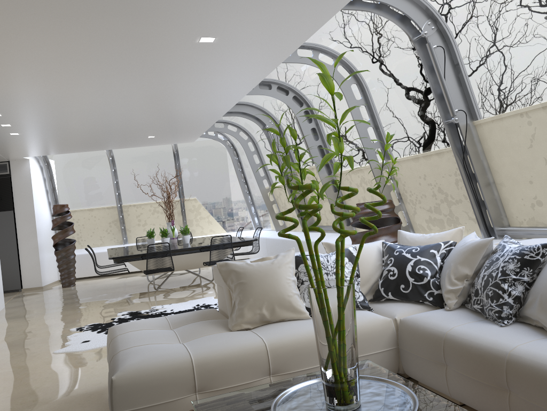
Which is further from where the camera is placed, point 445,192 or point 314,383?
point 445,192

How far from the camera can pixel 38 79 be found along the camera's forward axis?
16.6 ft

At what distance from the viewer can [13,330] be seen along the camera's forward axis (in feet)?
20.9

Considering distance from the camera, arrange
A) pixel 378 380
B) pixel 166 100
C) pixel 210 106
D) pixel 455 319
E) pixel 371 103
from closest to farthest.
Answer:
pixel 378 380 < pixel 455 319 < pixel 371 103 < pixel 166 100 < pixel 210 106

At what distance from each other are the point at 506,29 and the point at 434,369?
2.95m

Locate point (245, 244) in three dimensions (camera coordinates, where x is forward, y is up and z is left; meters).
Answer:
(8.25, -0.68, 0.48)

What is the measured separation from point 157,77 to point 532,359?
465cm

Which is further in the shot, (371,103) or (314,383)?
(371,103)

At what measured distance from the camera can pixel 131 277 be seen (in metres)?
11.0

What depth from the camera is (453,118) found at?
4595mm

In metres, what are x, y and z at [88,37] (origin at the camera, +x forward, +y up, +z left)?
(4.07, 1.44, 1.58)

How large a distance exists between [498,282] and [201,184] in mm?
9854

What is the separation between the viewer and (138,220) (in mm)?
12039

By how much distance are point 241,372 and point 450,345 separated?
4.03 ft

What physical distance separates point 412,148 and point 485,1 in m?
2.00

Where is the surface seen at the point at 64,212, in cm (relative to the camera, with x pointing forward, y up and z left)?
(1064, -16, 468)

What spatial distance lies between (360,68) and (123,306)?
490 cm

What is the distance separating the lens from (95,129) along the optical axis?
8052 mm

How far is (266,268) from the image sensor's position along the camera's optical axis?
3.42m

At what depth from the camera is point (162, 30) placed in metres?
4.10

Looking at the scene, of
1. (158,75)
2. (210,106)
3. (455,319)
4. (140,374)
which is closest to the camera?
(140,374)

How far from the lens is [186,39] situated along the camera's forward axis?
4.36m

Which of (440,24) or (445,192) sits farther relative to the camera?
(445,192)
